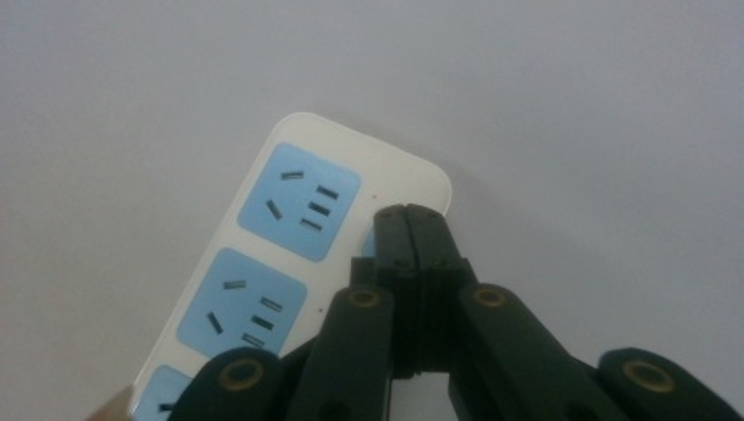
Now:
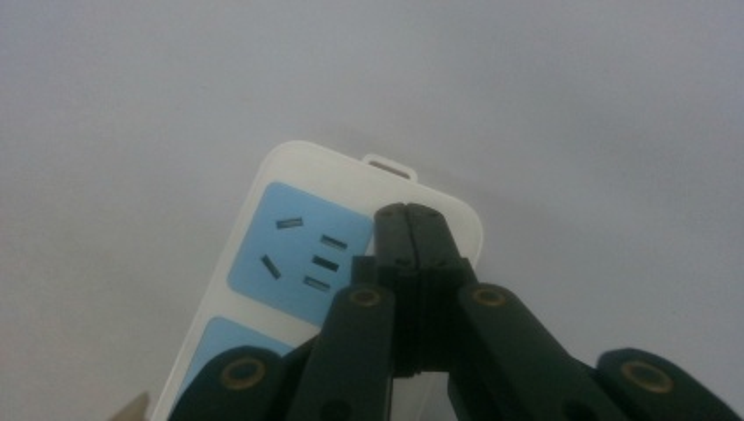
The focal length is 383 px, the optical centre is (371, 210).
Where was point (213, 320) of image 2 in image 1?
[220, 252]
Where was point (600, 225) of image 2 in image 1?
[562, 204]
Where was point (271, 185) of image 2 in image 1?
[280, 145]
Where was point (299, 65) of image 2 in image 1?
[310, 63]
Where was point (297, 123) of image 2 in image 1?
[305, 109]
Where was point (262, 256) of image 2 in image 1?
[267, 201]
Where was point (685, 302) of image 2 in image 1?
[636, 274]
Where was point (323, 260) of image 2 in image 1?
[317, 206]
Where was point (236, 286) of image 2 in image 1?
[244, 224]
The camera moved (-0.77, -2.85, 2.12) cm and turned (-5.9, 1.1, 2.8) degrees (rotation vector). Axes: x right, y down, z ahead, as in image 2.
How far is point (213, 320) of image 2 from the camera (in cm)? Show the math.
Same point in image 1: (220, 252)
Lens distortion: small
Without the rotation = (220, 252) rotated by (5.9, -1.1, -2.8) degrees = (214, 220)
Parallax in y = 220 - 320 = -100 px
Pixels from centre = 220 - 210 = 10 px
Depth = (focal length * move down - pixels from centre * move ahead) / parallax = (383 * (-2.85) - 10 * 2.12) / (-100) = (-1091.55 - 21.2) / (-100) = -1112.75 / (-100) = 11.1 cm
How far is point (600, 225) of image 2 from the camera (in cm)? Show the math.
Same point in image 1: (562, 204)
Lens distortion: small
Without the rotation = (562, 204) rotated by (5.9, -1.1, -2.8) degrees = (553, 155)
Parallax in y = 155 - 225 = -70 px
Pixels from centre = 155 - 210 = -55 px
Depth = (focal length * move down - pixels from centre * move ahead) / parallax = (383 * (-2.85) - (-55) * 2.12) / (-70) = (-1091.55 - (-116.6)) / (-70) = -974.95 / (-70) = 13.9 cm
